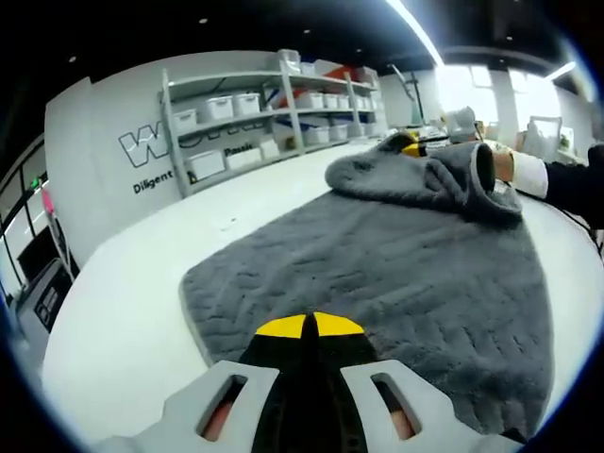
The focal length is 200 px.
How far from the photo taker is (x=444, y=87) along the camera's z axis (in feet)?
10.928

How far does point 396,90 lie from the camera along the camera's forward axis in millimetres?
4290

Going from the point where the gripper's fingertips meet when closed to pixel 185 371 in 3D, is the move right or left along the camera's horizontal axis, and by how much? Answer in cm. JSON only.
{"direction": "left", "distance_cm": 8.4}

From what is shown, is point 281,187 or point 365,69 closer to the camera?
point 281,187

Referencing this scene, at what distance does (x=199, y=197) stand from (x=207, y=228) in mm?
411

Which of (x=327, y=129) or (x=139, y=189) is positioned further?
(x=327, y=129)

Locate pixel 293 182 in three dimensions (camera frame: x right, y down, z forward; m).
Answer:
(-0.034, -0.116, 0.524)

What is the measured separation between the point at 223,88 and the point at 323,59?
8.852 feet

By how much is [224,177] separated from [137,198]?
3.756ft

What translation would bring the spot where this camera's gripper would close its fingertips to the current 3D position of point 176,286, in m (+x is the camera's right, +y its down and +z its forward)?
(-0.153, 0.022, 0.071)

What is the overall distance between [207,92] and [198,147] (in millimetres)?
761

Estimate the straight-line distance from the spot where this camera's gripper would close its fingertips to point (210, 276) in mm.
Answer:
110

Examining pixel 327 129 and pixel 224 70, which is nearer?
pixel 224 70

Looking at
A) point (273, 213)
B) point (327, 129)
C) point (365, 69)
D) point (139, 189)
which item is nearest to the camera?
point (273, 213)

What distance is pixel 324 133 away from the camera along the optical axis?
2925 millimetres

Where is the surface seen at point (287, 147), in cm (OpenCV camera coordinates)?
(-29.5, -125.1, 302.2)

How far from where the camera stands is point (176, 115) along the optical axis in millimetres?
1495

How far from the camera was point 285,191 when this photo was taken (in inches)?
18.16

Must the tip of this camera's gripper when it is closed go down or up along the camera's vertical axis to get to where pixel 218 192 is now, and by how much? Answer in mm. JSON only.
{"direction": "up", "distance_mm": 169}

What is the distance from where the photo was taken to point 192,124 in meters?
1.647

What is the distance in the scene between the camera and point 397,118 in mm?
4680

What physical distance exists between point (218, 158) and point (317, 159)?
65.02 inches

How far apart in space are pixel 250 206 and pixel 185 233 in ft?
0.496

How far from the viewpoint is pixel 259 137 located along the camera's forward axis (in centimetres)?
269.5

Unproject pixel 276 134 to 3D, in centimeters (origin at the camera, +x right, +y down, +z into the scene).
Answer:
(-46.2, -142.0, 285.8)

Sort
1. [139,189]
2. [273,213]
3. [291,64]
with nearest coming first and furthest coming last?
[273,213], [139,189], [291,64]

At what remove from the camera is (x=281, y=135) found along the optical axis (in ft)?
9.589
